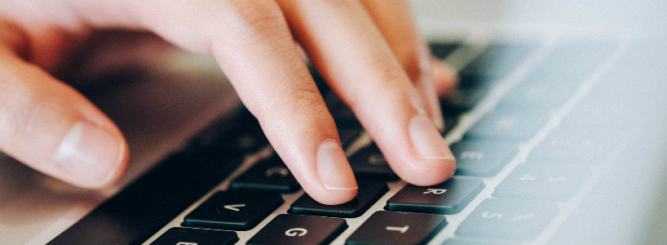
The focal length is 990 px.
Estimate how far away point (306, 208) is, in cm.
18.4
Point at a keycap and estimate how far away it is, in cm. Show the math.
Position in the image: (233, 210)
Edges: (183, 220), (282, 201)
Apparent span = sqrt((282 - 183)**2 + (220 - 201)**2) = 101 px
Physical span ~ 1.9 cm
Depth = focal length * physical span / apparent span = 990 * 1.9 / 101 = 18.6 cm
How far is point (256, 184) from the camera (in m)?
0.20
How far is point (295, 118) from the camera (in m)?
0.20
